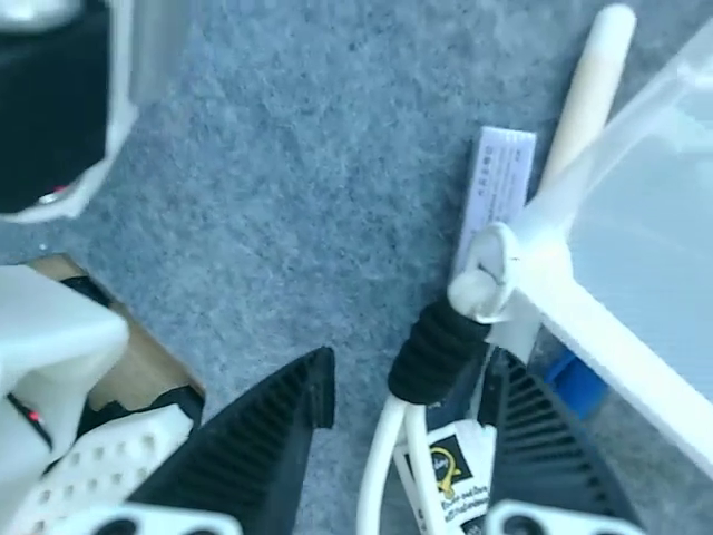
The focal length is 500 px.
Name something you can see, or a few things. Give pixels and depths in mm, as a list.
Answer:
- cream pen (585, 79): 144 mm
- black bead (437, 347): 128 mm
- pouch (635, 234): 149 mm

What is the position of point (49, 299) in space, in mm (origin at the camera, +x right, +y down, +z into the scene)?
(-83, 8, 132)

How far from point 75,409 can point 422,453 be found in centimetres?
10.5

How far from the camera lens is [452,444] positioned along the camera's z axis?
0.15 metres

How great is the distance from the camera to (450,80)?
0.16m

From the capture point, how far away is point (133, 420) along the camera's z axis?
16.3cm

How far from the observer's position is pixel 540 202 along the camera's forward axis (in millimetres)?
145

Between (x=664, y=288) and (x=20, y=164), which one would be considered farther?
(x=664, y=288)

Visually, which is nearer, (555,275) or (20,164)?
(20,164)

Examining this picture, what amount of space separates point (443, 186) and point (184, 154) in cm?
8.7

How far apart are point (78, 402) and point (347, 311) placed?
0.09m

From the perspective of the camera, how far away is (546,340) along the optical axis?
0.15 meters

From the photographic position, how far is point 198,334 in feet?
0.55

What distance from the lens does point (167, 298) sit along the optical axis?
0.556ft

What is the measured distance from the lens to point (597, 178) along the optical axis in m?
0.15

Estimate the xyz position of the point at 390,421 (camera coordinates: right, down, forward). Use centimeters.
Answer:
(0.6, 4.3, 14.0)

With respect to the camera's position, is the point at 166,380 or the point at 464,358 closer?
the point at 464,358

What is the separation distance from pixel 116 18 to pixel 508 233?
0.09m
